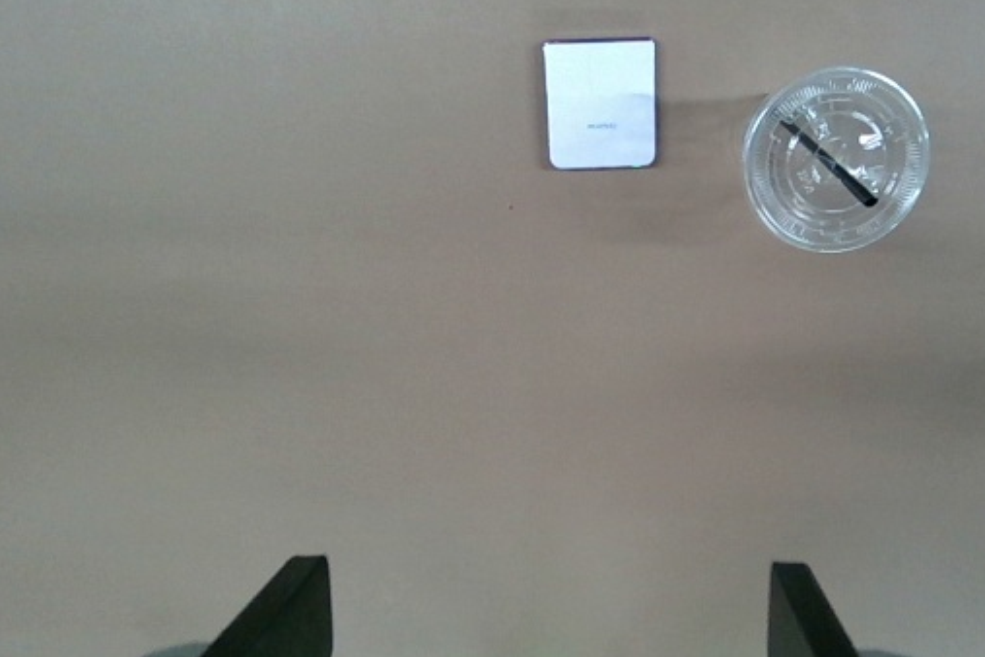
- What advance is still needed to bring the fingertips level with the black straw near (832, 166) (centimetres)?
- 24.8cm
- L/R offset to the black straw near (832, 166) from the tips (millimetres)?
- right: 133mm
